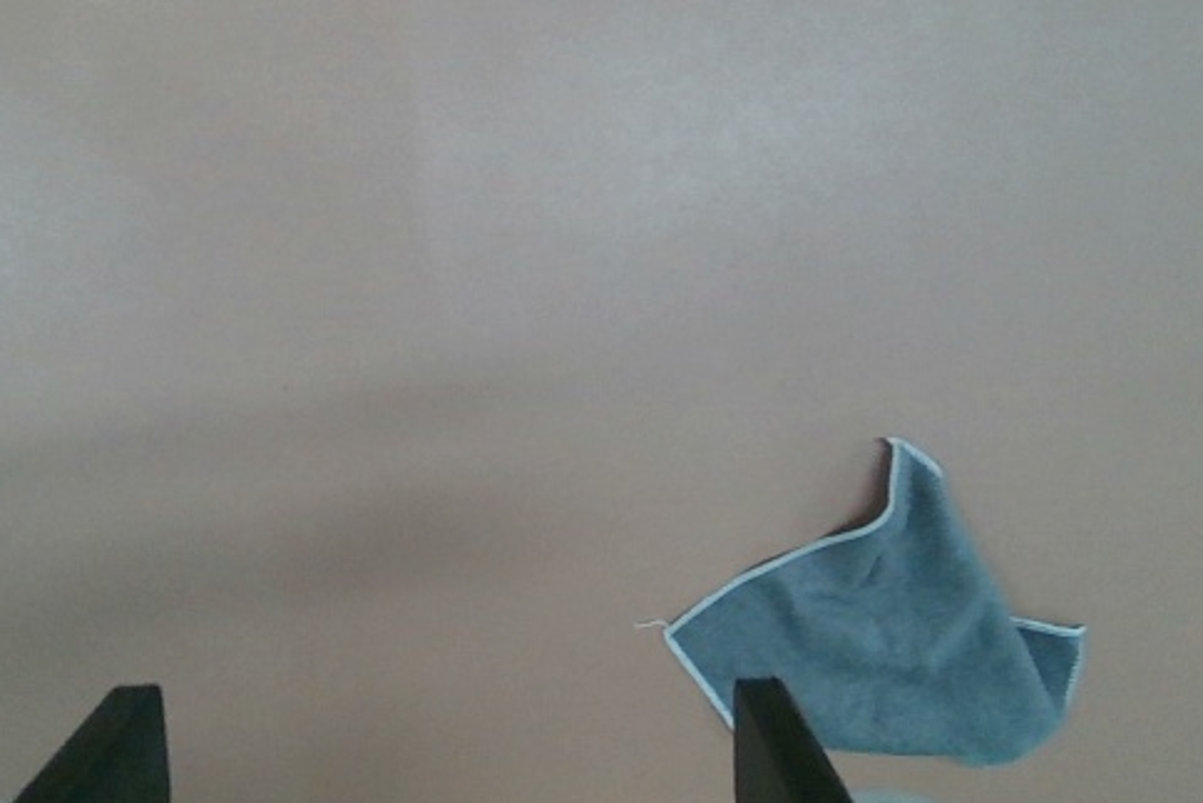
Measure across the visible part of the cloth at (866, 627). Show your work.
Actual span ≈ 19.5 cm
Edges: (800, 547), (979, 764)
Span in the image = √((979 − 800)² + (764 − 547)²) = 281 px
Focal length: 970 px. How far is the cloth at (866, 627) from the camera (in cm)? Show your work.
Distance from the camera = focal length × actual span ÷ span in the image = 970 × 19.5 ÷ 281 = 67.3 cm
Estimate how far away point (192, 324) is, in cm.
64.8
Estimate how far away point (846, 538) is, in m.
0.640
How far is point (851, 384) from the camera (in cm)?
63.5
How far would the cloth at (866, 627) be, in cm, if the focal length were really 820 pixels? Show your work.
Distance from the camera = focal length × actual span ÷ span in the image = 820 × 19.5 ÷ 281 = 56.9 cm
